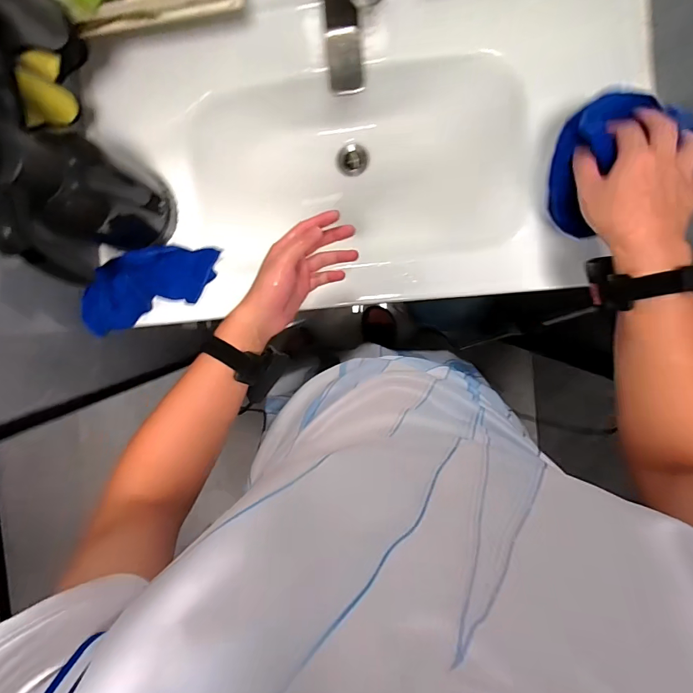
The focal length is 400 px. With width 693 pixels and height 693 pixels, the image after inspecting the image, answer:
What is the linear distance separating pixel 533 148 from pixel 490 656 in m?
0.625

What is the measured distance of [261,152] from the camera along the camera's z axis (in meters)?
0.662

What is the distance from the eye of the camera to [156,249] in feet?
1.920

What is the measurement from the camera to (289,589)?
219 mm

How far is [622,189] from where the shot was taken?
403 mm

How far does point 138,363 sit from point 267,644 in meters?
0.645

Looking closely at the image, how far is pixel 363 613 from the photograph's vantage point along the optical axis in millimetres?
204

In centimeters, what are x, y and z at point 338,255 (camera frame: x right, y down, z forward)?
(-1.3, -12.1, 51.5)

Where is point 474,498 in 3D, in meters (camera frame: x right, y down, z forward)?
(0.079, 0.094, 0.268)

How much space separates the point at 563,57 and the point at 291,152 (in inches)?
17.99

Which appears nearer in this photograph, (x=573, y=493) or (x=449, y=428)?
(x=573, y=493)

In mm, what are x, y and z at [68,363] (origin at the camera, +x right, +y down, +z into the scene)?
(-396, 21, 543)

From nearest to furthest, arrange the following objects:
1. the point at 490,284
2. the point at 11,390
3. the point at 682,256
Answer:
1. the point at 682,256
2. the point at 11,390
3. the point at 490,284

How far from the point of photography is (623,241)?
40.2cm

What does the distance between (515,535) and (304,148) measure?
0.670m

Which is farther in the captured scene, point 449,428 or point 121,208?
point 121,208

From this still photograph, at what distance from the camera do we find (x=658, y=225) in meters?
0.383

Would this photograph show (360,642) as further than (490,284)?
No

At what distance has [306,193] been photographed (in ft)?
2.425

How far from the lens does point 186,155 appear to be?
589 millimetres

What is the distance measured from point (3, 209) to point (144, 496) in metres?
0.297

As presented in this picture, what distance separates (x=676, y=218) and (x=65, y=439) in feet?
5.624

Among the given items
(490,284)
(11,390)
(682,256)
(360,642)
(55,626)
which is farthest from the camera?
(490,284)
